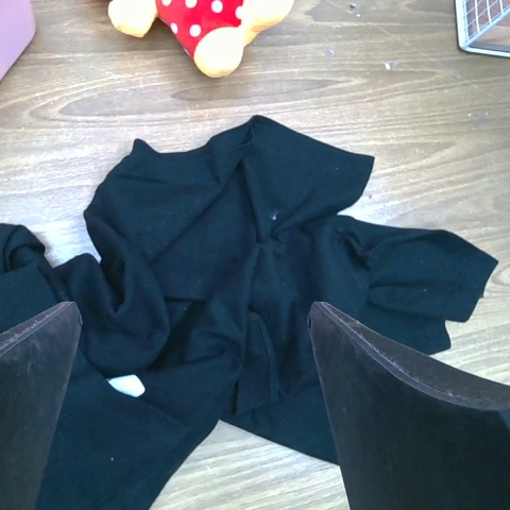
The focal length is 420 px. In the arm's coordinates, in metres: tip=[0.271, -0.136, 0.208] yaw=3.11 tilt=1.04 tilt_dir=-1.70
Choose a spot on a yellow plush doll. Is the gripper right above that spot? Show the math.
Yellow plush doll: pixel (213, 29)
Spot straight below the gripper: (166, 318)
Offset right in the picture ≈ 0.030 m
Offset up in the picture ≈ 0.219 m
Picture right, in the arm's axes = (cos(yaw), sin(yaw)) = (cos(3.11), sin(3.11)) = (-1.000, 0.032)
Picture up, in the arm's axes = (-sin(yaw), cos(yaw)) = (-0.032, -1.000)
Move = offset right × picture right + offset up × picture up = 0.030 × (-1.000, 0.032) + 0.219 × (-0.032, -1.000) = (-0.037, -0.218) m
Goal = tip + move = (0.271, -0.136) + (-0.037, -0.218) = (0.234, -0.354) m
Distance to move = √((-0.037)² + (-0.218)²) = 0.221 m
Lined up (within 0.02 m)? 0.221 ≥ 0.02, so no
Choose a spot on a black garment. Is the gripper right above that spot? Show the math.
Black garment: pixel (220, 238)
Spot straight below the gripper: (166, 318)
Offset right in the picture ≈ 0.044 m
Offset up in the picture ≈ 0.065 m
Picture right, in the arm's axes = (cos(yaw), sin(yaw)) = (cos(3.11), sin(3.11)) = (-1.000, 0.032)
Picture up, in the arm's axes = (-sin(yaw), cos(yaw)) = (-0.032, -1.000)
Move = offset right × picture right + offset up × picture up = 0.044 × (-1.000, 0.032) + 0.065 × (-0.032, -1.000) = (-0.046, -0.064) m
Goal = tip + move = (0.271, -0.136) + (-0.046, -0.064) = (0.225, -0.200) m
Distance to move = √((-0.046)² + (-0.064)²) = 0.079 m
Lined up (within 0.02 m)? 0.079 ≥ 0.02, so no
